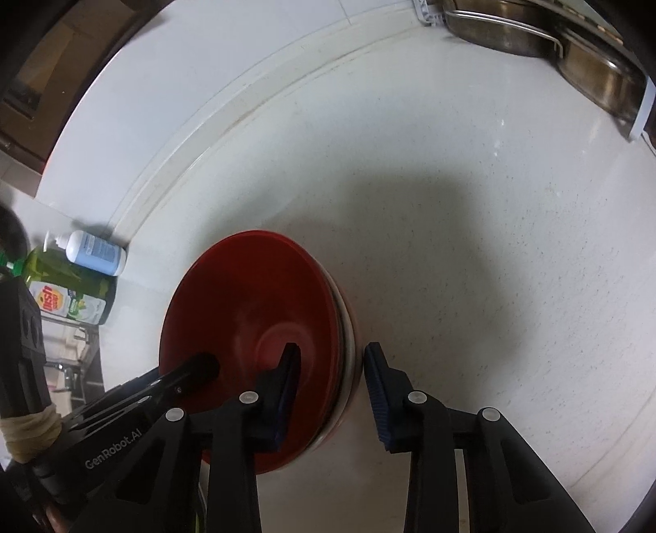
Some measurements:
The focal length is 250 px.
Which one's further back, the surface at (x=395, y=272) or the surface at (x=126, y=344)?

surface at (x=126, y=344)

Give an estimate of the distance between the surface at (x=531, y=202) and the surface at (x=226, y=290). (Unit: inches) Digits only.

7.8

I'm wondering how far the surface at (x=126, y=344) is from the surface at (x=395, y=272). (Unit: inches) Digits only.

15.1

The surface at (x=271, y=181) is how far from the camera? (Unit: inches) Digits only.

8.6

